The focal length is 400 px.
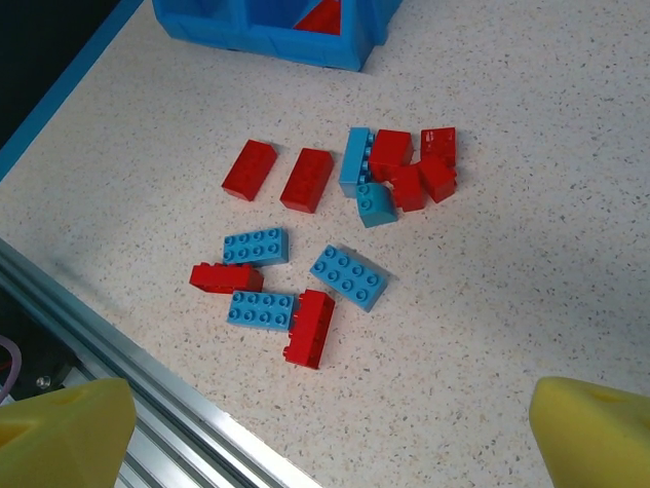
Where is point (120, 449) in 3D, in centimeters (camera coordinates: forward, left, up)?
(8.9, 4.6, -4.6)

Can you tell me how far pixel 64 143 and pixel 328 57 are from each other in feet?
1.380

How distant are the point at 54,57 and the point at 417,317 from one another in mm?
732

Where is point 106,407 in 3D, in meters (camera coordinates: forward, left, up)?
(0.083, 0.046, -0.034)

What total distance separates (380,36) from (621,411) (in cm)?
47.5

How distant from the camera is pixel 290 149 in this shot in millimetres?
457

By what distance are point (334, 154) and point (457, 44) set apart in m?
0.185

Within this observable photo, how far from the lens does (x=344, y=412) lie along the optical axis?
0.332 meters

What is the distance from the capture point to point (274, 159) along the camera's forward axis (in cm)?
45.0

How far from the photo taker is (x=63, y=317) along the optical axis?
1.530 ft

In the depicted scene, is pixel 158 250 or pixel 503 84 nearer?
pixel 503 84

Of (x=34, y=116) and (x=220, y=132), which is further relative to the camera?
(x=34, y=116)

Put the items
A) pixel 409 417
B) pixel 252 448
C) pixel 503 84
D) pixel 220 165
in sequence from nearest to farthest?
pixel 409 417, pixel 252 448, pixel 503 84, pixel 220 165

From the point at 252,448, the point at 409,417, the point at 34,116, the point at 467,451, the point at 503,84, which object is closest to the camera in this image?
the point at 467,451

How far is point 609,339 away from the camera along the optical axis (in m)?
0.296

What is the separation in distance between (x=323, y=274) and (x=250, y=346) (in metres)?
0.100

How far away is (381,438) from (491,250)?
182mm

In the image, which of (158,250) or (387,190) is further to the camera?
(158,250)

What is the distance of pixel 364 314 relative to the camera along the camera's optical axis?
0.359 metres

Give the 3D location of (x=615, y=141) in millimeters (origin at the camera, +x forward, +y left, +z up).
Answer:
(352, -256, 91)

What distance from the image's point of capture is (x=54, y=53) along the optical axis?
67.1cm

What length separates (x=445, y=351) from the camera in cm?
32.7

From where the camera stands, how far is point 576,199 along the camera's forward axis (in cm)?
34.2
